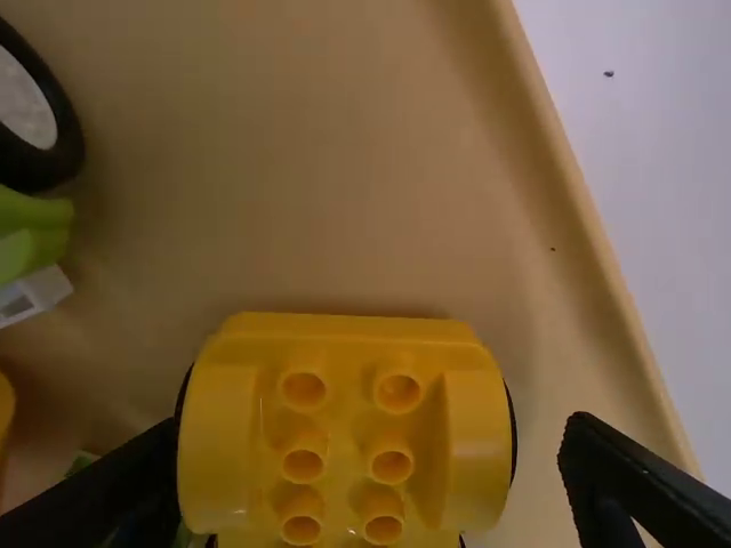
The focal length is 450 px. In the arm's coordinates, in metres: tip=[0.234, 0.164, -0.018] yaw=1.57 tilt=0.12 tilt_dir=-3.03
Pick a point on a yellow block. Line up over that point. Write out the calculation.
Yellow block: at (348, 428)
Going straight down, the gripper lands at: (377, 440)
Gap right in the image ~ -0.005 m
Gap up in the image ~ 0.010 m
Image right, in the arm's axes = (cos(yaw), sin(yaw)) = (cos(1.57), sin(1.57)) = (0.001, 1.000)
Image up, in the arm's axes = (-sin(yaw), cos(yaw)) = (-1.000, 0.001)
Move = gap right * image right + gap up * image up = -0.005 * (0.001, 1.000) + 0.010 * (-1.000, 0.001) = (-0.010, -0.005) m
Target = tip + move = (0.234, 0.164) + (-0.010, -0.005) = (0.224, 0.159) m
Length of the move = sqrt((-0.010)**2 + (-0.005)**2) = 0.011 m
Lined up already (within 0.02 m)? 0.011 < 0.02, so yes
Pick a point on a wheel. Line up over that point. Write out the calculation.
Wheel: at (25, 114)
Going straight down, the gripper lands at: (377, 440)
Gap right in the image ~ -0.052 m
Gap up in the image ~ 0.065 m
Image right, in the arm's axes = (cos(yaw), sin(yaw)) = (cos(1.57), sin(1.57)) = (0.001, 1.000)
Image up, in the arm's axes = (-sin(yaw), cos(yaw)) = (-1.000, 0.001)
Move = gap right * image right + gap up * image up = -0.052 * (0.001, 1.000) + 0.065 * (-1.000, 0.001) = (-0.065, -0.052) m
Target = tip + move = (0.234, 0.164) + (-0.065, -0.052) = (0.169, 0.112) m
Length of the move = sqrt((-0.065)**2 + (-0.052)**2) = 0.083 m
Lined up already (within 0.02 m)? 0.083 >= 0.02, so no
